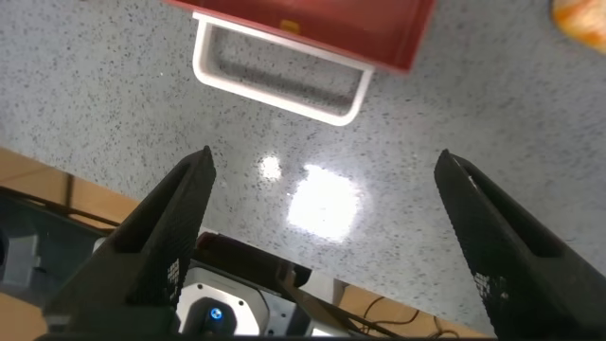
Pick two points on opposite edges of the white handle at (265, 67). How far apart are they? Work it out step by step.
True size ≈ 14.8 cm
Edge pixels: (195, 45), (363, 98)
Size in pixels = √((363 − 195)² + (98 − 45)²) = 176 px
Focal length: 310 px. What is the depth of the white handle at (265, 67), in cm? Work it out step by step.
Depth = focal length × true size / size in pixels = 310 × 14.8 / 176 = 26.1 cm
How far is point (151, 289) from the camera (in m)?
0.07
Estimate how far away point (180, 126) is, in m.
0.32
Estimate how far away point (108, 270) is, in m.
0.07
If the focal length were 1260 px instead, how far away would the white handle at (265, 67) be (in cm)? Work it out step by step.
Depth = focal length × true size / size in pixels = 1260 × 14.8 / 176 = 106.0 cm
